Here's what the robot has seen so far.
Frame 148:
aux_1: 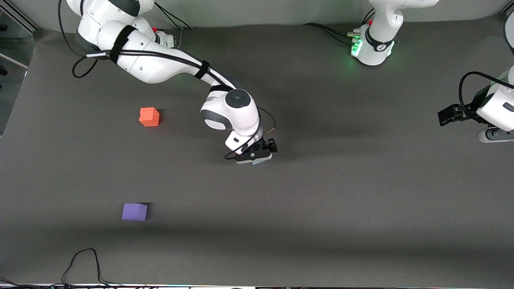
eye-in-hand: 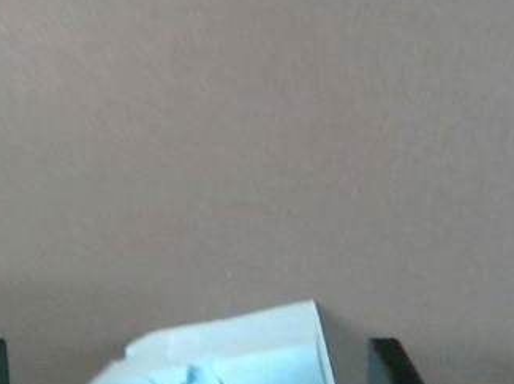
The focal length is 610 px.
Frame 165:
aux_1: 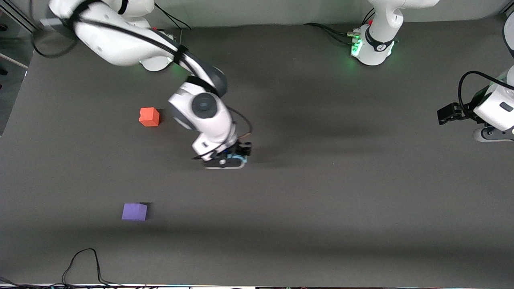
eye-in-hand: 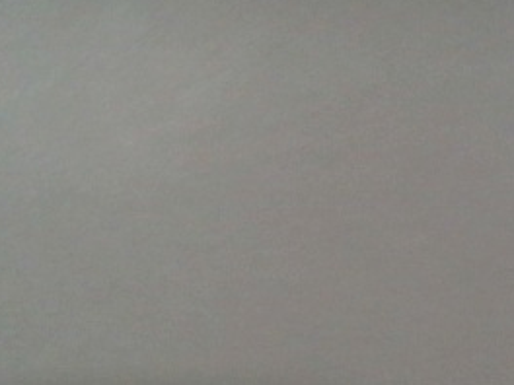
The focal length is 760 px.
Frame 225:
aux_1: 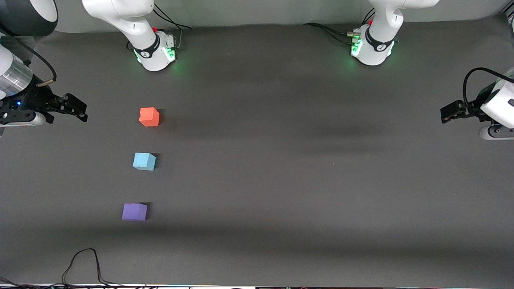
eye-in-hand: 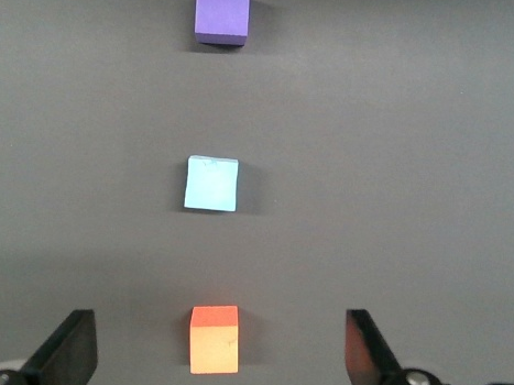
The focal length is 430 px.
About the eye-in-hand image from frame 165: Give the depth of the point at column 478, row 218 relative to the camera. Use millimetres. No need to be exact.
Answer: 293 mm
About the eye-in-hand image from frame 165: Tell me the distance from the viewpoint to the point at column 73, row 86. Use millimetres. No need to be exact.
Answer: 338 mm
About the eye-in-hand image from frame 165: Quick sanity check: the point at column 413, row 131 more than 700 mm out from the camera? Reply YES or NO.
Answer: NO
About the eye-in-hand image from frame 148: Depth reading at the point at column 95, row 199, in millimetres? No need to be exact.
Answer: 216 mm
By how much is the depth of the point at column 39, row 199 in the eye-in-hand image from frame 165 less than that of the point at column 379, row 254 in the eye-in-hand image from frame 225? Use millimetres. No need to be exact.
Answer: 263 mm
